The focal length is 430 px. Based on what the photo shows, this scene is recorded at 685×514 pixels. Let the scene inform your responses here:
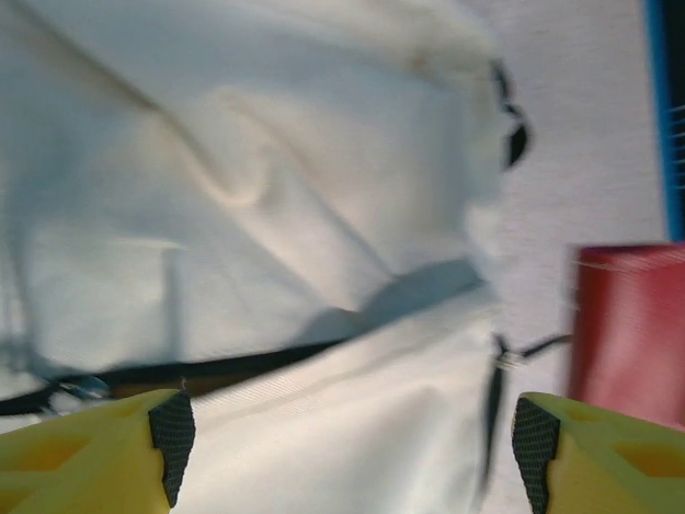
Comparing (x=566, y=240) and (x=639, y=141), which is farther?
(x=639, y=141)

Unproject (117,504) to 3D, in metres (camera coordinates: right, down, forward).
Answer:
(-0.036, 0.039, 0.067)

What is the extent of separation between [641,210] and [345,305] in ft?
1.640

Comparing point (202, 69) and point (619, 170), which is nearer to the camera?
point (202, 69)

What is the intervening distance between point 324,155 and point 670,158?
60.6 cm

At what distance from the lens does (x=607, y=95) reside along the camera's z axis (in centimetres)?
49.4

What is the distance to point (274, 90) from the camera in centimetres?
18.5

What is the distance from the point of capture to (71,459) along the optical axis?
64mm

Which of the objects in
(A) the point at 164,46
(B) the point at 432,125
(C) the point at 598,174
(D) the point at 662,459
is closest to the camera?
(D) the point at 662,459

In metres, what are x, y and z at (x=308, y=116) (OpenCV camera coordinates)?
(-0.015, -0.063, 0.191)

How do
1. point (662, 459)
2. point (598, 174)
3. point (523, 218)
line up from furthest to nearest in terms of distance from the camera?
point (598, 174) → point (523, 218) → point (662, 459)

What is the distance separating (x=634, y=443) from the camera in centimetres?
6.8

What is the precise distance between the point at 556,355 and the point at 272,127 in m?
0.370

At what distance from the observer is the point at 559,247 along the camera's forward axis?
1.408ft

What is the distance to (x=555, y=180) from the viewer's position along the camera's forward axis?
0.429m

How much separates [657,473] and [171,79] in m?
0.186

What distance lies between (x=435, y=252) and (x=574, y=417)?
0.544 ft

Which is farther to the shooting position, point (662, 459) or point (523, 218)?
point (523, 218)

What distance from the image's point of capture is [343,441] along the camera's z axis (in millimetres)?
239

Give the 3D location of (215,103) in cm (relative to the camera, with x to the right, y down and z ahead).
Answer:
(-5.1, -6.2, 17.1)

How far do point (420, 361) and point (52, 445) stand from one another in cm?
17.8

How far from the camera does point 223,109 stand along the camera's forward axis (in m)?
0.173

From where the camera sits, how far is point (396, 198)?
0.220 metres
